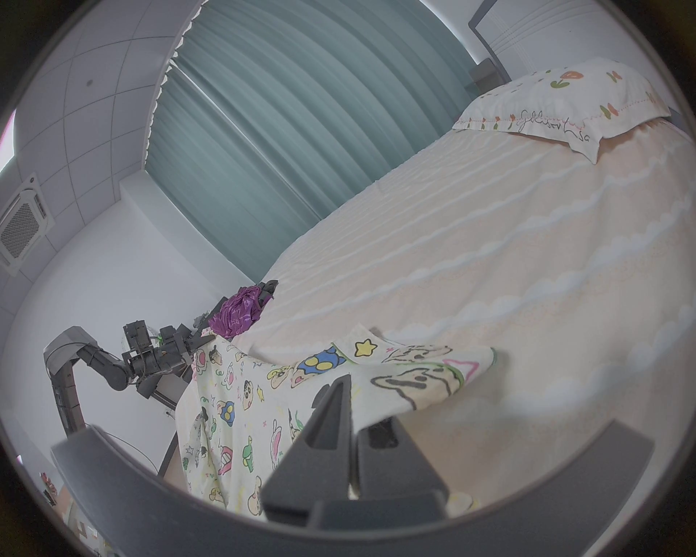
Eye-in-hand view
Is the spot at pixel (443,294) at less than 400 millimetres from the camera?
Yes
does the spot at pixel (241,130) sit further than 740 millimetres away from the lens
Yes
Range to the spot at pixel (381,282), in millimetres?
262
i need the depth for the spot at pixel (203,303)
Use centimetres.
216.9
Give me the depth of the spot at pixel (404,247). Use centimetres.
28.5
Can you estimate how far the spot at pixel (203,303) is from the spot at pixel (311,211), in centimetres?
198.2
